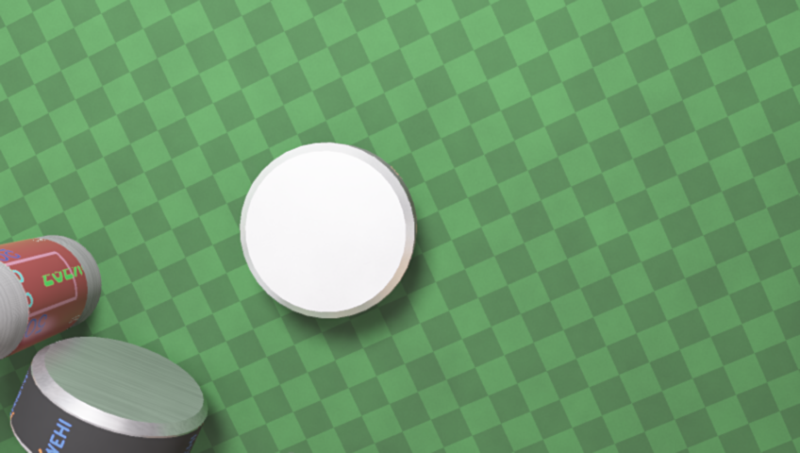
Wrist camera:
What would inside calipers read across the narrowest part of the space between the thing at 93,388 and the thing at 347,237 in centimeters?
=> Roughly 6 cm
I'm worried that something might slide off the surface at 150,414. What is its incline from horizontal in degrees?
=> Roughly 90 degrees
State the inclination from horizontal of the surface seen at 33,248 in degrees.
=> Roughly 90 degrees
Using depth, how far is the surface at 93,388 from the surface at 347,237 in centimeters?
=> Roughly 13 cm
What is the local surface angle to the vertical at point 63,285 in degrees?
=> Roughly 0 degrees
